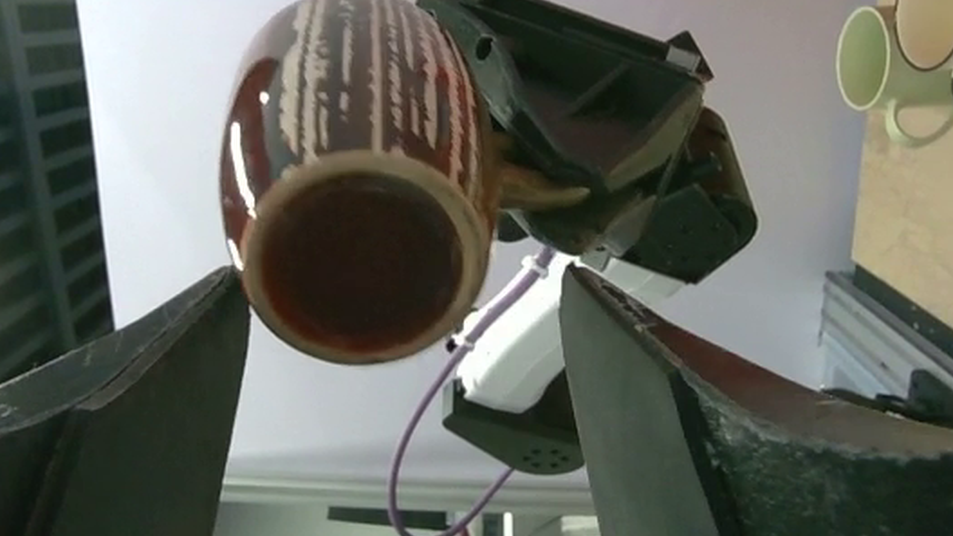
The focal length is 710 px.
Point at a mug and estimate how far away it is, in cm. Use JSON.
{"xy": [360, 168], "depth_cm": 10.9}
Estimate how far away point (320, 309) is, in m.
0.12
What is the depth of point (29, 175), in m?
2.66
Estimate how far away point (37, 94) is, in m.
2.65
